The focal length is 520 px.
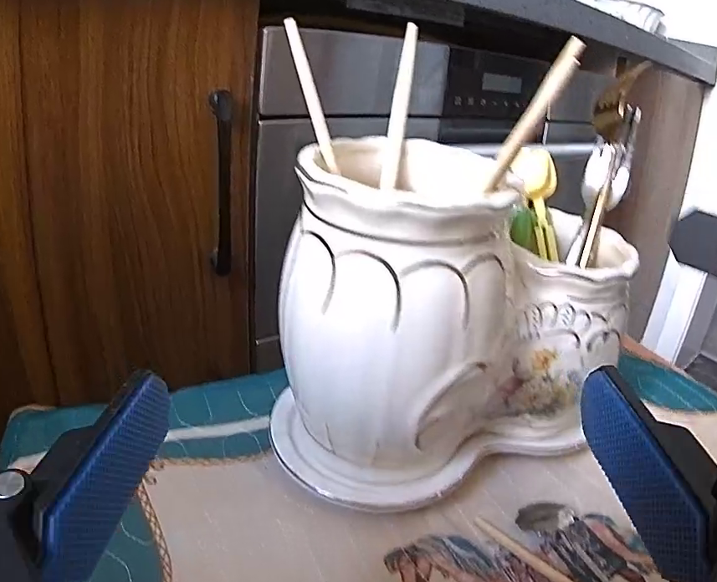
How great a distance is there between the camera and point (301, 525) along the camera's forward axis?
216mm

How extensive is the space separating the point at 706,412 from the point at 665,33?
3.449ft

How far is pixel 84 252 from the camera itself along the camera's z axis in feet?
1.18

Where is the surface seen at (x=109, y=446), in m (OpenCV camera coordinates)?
(-0.046, 0.030, 0.085)

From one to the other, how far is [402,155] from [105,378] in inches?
13.41

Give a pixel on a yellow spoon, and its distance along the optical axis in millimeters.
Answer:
(536,180), 254 millimeters

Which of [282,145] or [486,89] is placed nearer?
[282,145]

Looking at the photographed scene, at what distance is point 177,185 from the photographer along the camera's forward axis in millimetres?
382

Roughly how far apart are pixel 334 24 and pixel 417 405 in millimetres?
378

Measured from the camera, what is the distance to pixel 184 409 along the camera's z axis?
26.9 centimetres

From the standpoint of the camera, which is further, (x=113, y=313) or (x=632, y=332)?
(x=632, y=332)

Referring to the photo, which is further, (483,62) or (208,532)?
(483,62)

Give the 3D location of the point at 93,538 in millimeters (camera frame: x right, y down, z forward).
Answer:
(-46, 45, 74)

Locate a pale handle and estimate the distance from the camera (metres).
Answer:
[596,231], 0.250 metres

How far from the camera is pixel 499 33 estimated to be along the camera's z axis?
26.17 inches

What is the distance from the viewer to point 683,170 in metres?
0.98

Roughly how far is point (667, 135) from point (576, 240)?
0.82 metres

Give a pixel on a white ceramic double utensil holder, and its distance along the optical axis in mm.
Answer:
(402,322), 169 mm

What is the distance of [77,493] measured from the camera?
7.2cm

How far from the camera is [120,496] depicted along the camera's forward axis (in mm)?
87
